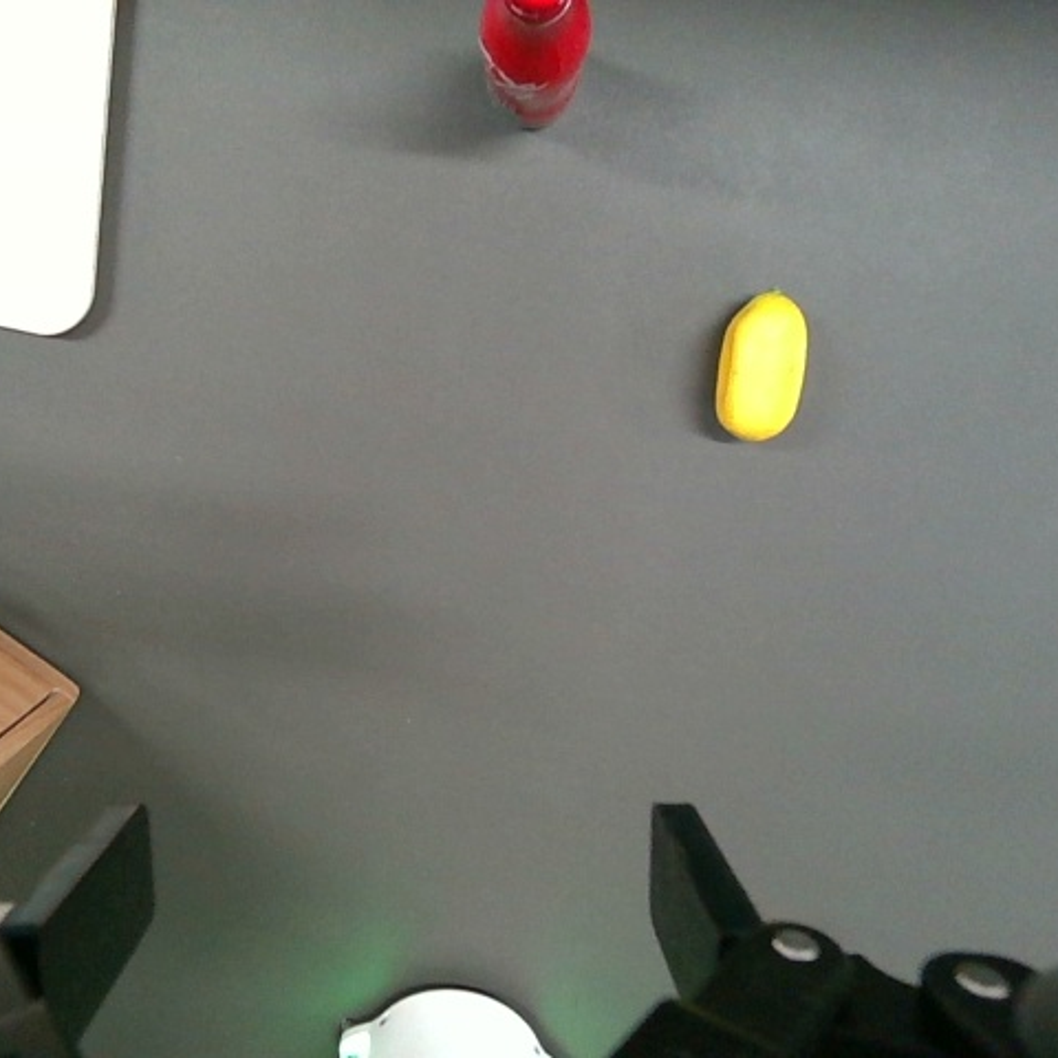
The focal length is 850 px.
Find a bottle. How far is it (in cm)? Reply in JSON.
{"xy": [534, 38], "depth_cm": 36.0}
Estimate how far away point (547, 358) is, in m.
0.539
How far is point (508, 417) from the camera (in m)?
0.552
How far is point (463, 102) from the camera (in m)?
0.501
